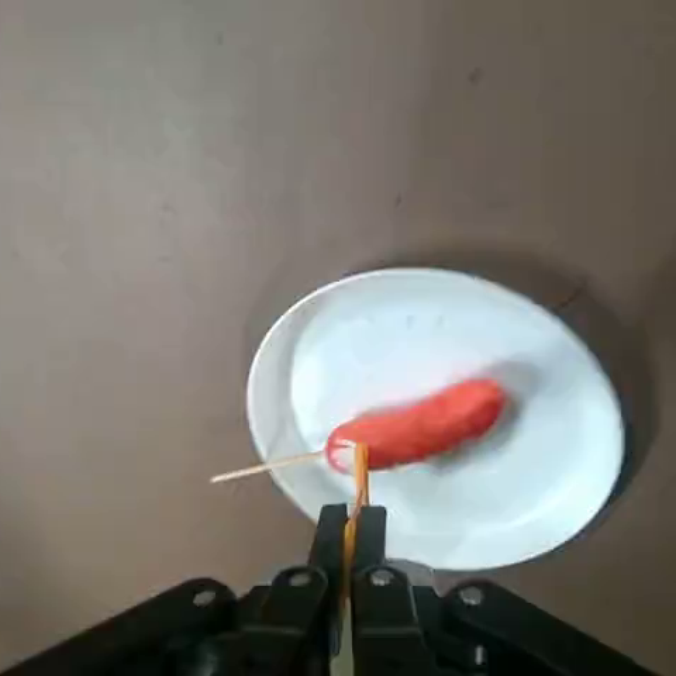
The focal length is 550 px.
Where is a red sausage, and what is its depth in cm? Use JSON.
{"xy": [421, 420], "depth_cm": 26.0}
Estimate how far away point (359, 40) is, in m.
0.207
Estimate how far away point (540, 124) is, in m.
0.206
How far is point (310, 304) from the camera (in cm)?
25.6
